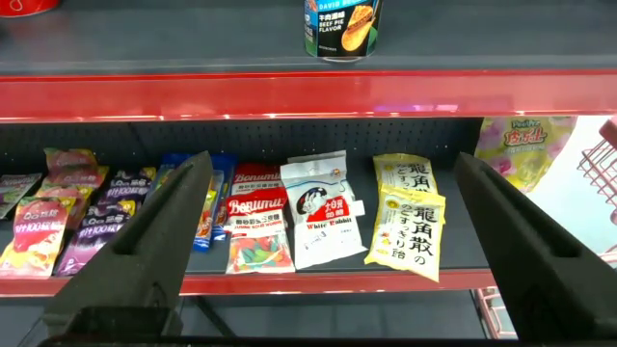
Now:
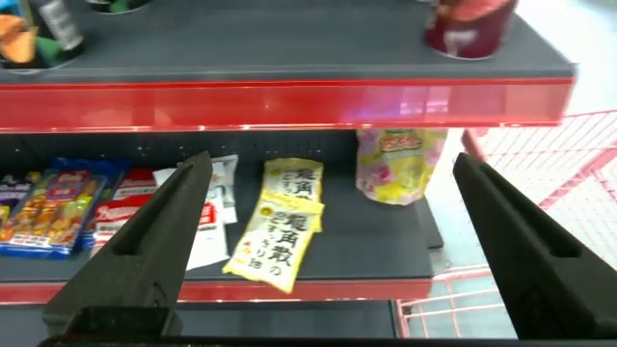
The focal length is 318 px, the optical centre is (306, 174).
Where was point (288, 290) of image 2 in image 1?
[436, 279]
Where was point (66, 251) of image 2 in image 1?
[204, 244]
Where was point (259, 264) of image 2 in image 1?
[403, 254]
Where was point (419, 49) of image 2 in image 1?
out of view
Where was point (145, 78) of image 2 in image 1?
[459, 66]
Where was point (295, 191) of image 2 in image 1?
[413, 185]
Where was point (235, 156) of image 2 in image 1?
[344, 152]
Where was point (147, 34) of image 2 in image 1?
[416, 26]
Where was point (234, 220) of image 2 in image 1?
[363, 213]
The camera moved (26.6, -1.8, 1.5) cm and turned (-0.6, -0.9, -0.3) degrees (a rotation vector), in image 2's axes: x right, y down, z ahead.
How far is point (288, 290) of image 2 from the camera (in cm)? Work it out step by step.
In image 1: (436, 279)
Lens distortion: small
Corrected for the turn = (436, 279) rotated by (0.6, 0.9, 0.3) degrees = (441, 277)
Shift in x = 441 - 288 = 153 px
Pixels from centre = 441 - 306 = 135 px
Depth = (focal length × move right - pixels from centre × move ahead) / shift = (318 × 26.6 - 135 × 1.5) / 153 = (8458.8 - 202.5) / 153 = 8256.3 / 153 = 54.0 cm
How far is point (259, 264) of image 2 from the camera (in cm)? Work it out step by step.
In image 1: (403, 254)
Lens distortion: small
Corrected for the turn = (403, 254) rotated by (0.6, 0.9, 0.3) degrees = (408, 251)
Shift in x = 408 - 259 = 149 px
Pixels from centre = 408 - 306 = 102 px
Depth = (focal length × move right - pixels from centre × move ahead) / shift = (318 × 26.6 - 102 × 1.5) / 149 = (8458.8 - 153) / 149 = 8305.8 / 149 = 55.7 cm
